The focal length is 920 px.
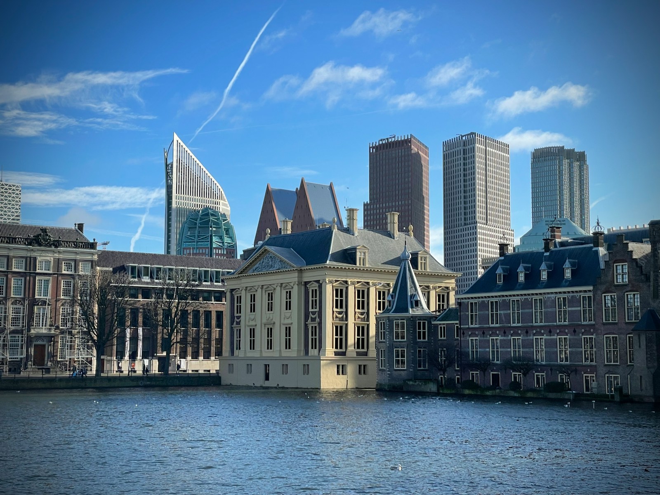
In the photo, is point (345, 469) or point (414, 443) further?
point (414, 443)

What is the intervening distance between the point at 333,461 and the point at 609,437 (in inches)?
711

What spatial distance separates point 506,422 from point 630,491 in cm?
2596

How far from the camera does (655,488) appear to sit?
37719 mm

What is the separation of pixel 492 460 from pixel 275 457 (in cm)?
1086

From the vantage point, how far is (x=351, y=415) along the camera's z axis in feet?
228

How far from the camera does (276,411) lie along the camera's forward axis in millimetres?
73625

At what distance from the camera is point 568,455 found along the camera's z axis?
47.2 meters

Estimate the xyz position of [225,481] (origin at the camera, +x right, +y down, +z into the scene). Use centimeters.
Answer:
(-455, 1015, 3997)

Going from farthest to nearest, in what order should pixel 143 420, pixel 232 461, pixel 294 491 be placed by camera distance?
pixel 143 420
pixel 232 461
pixel 294 491

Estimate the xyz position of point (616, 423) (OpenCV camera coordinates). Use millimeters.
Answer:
(18668, 11475, 60000)

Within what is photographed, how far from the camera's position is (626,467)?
141ft

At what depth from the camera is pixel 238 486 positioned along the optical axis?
3884 centimetres

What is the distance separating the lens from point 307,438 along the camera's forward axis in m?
54.4

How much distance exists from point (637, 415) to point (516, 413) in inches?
342

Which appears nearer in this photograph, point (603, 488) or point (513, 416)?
point (603, 488)

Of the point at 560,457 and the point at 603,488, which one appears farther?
the point at 560,457

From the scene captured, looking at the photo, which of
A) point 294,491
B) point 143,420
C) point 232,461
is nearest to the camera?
point 294,491

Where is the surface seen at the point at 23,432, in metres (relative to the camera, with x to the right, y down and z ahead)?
(-19.05, 11.52, 57.28)

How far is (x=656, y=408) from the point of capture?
71.1 metres

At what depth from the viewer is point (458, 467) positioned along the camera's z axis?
143 ft

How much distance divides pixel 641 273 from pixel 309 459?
1743 inches

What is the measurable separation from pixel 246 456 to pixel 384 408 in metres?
29.8
